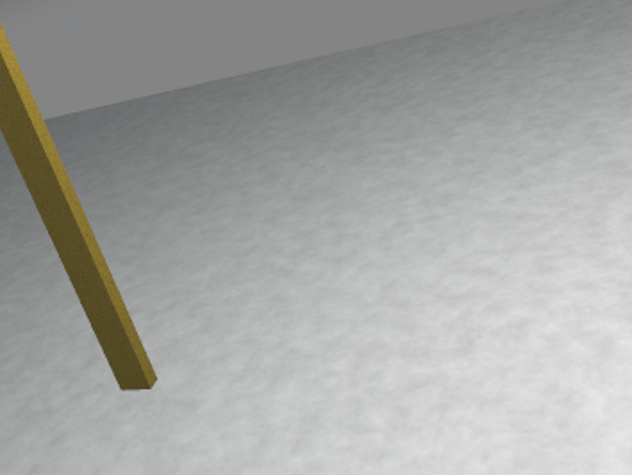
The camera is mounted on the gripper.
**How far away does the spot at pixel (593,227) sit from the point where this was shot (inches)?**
102.1 inches.

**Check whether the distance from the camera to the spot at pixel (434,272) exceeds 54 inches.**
Yep.

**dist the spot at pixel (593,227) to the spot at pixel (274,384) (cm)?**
92.5 centimetres.

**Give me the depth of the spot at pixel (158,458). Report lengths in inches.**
88.0 inches.

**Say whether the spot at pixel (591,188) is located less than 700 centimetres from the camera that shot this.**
Yep.

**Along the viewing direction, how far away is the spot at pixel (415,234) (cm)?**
285.9 centimetres.

